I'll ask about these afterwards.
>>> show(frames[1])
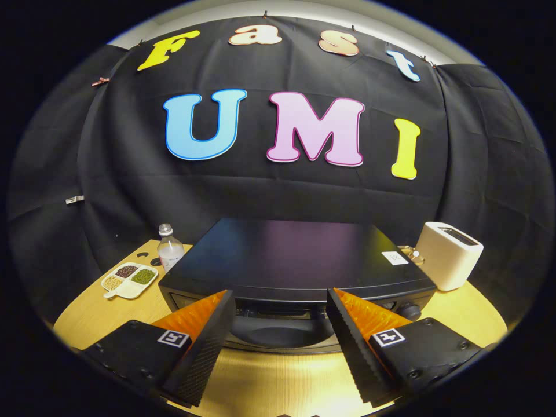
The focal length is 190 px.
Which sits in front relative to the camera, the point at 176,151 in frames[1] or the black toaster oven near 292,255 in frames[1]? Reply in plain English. In the comparison between the point at 176,151 in frames[1] and the black toaster oven near 292,255 in frames[1], the closer to the camera is the black toaster oven near 292,255 in frames[1].
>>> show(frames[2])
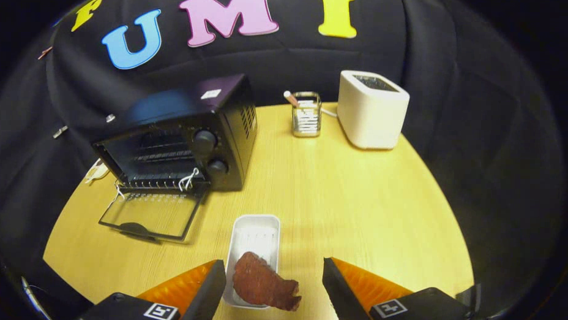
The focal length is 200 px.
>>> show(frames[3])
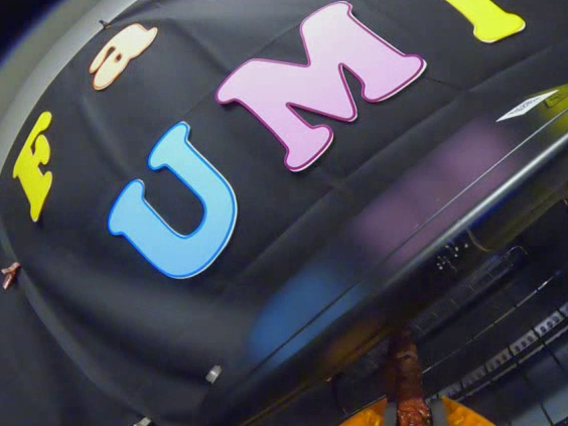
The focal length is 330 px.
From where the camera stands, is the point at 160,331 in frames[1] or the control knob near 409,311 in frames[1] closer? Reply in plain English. Comparing how far the point at 160,331 in frames[1] and the control knob near 409,311 in frames[1] are from the camera, the nearer is the point at 160,331 in frames[1].
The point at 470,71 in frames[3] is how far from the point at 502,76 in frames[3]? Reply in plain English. A straight line from the point at 502,76 in frames[3] to the point at 470,71 in frames[3] would be 2.7 inches long.
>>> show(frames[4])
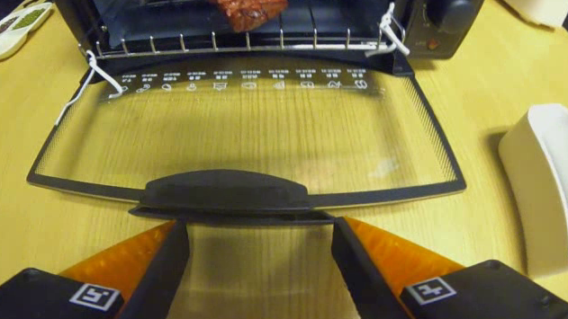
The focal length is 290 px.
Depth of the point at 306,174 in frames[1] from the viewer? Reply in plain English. The camera depth at the point at 306,174 in frames[1] is 26.2 inches.
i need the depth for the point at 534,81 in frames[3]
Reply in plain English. The point at 534,81 in frames[3] appears at a camera distance of 19.5 inches.
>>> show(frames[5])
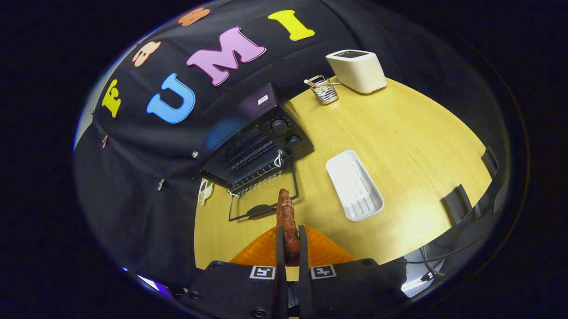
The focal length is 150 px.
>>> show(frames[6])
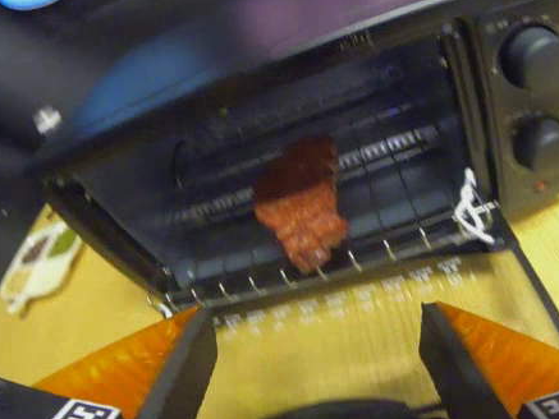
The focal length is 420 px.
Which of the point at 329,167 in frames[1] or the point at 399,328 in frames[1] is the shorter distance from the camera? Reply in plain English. Comparing how far the point at 329,167 in frames[1] and the point at 399,328 in frames[1] are from the camera, the nearer is the point at 399,328 in frames[1].
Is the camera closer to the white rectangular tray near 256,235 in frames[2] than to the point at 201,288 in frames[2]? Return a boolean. False
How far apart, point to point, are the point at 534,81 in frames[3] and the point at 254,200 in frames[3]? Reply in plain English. The distance separating the point at 534,81 in frames[3] and the point at 254,200 in frames[3] is roughly 25.6 inches.
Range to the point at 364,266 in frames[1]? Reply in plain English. The point at 364,266 in frames[1] appears at a camera distance of 8.0 inches.
